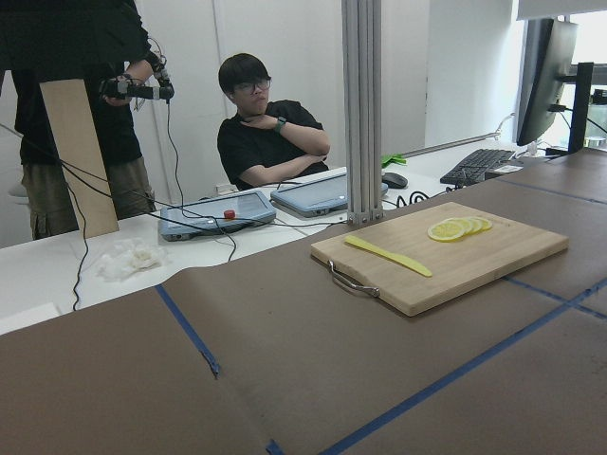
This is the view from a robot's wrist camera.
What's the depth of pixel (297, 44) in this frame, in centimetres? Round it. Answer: 276 cm
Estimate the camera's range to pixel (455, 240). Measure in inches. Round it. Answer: 27 in
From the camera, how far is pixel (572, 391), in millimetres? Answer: 410 mm
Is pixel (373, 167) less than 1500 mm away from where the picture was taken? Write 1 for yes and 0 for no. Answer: 1
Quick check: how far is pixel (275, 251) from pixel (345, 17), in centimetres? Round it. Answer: 40 cm
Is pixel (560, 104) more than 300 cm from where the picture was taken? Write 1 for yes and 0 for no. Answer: 0
